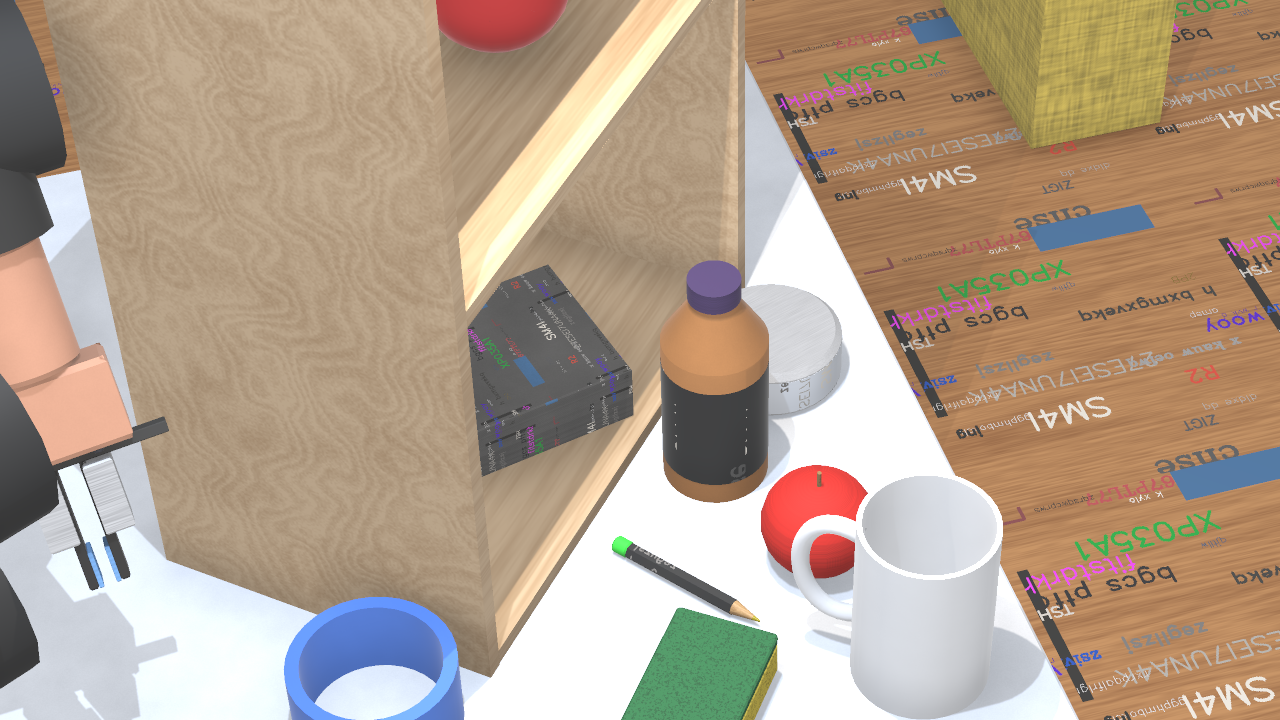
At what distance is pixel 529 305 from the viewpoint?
161.8 centimetres

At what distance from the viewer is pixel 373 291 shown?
130.5 centimetres

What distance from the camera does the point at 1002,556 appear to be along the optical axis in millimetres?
2405

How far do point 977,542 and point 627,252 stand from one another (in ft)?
1.194

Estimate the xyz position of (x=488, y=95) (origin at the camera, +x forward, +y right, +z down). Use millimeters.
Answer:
(1420, -79, -138)

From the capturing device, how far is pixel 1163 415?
252.4 cm

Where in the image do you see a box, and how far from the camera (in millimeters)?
(541, 371), 1577 millimeters

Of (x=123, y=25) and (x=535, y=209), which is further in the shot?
(x=535, y=209)

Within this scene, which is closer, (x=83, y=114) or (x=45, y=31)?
(x=83, y=114)

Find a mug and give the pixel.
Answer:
(912,616)

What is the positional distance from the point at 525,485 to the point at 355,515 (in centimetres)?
15.6

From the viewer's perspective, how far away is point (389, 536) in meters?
1.433

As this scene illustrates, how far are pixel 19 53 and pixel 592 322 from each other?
1.481 ft

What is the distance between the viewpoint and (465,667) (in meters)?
1.482

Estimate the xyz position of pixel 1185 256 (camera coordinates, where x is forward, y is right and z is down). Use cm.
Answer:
(268.0, 53.7, -10.2)

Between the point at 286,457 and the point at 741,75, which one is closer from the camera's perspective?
the point at 286,457

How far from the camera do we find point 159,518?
1521 millimetres

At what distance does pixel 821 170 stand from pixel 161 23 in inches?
62.78

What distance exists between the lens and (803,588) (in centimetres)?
146.3
